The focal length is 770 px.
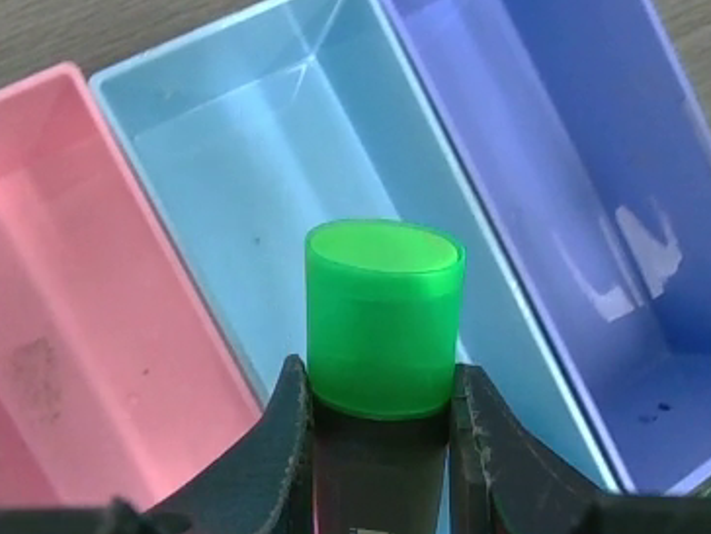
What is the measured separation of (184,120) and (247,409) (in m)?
0.097

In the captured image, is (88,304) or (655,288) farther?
(655,288)

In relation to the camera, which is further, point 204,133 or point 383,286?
point 204,133

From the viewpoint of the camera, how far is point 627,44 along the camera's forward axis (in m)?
0.227

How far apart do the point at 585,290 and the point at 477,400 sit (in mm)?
174

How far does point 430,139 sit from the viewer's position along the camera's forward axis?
0.202m

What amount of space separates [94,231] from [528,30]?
0.163 meters

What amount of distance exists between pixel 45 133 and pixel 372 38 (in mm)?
96

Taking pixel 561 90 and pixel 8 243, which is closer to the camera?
pixel 8 243

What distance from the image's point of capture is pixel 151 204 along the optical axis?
190 millimetres

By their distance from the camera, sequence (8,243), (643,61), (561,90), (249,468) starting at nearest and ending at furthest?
(249,468) → (643,61) → (8,243) → (561,90)

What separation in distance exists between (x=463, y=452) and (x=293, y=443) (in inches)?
0.89

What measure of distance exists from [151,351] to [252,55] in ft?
0.326

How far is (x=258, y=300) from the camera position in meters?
0.258

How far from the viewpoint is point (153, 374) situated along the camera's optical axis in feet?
0.833

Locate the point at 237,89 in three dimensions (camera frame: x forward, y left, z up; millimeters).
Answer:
(257, 38, 58)

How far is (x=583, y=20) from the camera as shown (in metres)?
0.241

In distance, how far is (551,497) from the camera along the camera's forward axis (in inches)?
3.20

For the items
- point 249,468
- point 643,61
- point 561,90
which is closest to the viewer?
point 249,468

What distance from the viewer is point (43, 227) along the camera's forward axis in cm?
24.7

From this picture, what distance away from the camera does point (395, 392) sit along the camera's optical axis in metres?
0.121

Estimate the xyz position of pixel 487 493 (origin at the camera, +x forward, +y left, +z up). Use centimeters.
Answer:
(8.5, -1.5, -2.6)

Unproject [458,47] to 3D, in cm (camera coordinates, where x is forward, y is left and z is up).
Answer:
(27.3, -3.7, 7.8)
